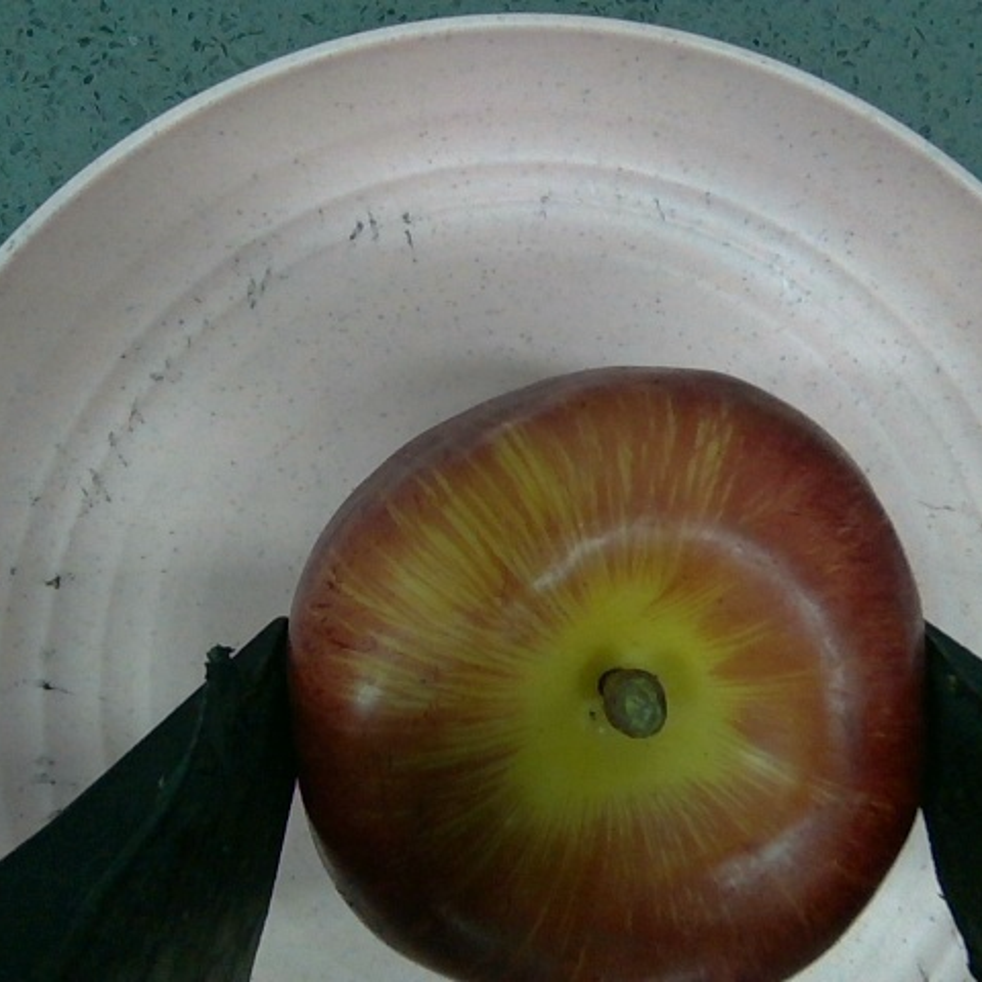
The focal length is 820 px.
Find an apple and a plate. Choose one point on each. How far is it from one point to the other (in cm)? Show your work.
Apple: pixel (606, 629), depth: about 8.1 cm
Plate: pixel (406, 224), depth: about 15.2 cm
Difference across the image: about 7.1 cm
Depth difference = 15.2 - 8.1 = 7.1 cm
Distance = sqrt(difference across the image^2 + depth difference^2) = sqrt(7.1^2 + 7.1^2) = 10.0 cm
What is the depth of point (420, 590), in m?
0.081
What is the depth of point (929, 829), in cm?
9.1
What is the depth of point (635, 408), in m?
0.086
